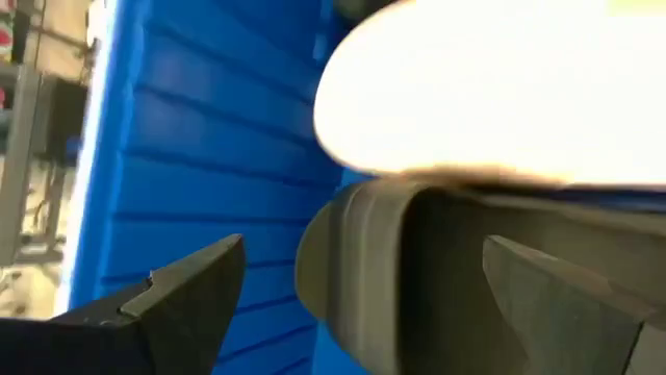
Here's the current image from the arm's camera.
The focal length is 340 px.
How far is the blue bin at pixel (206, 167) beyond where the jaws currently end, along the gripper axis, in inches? Approx. 3.7 inches.
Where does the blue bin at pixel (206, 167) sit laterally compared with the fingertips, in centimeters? 8.7 centimeters to the left.
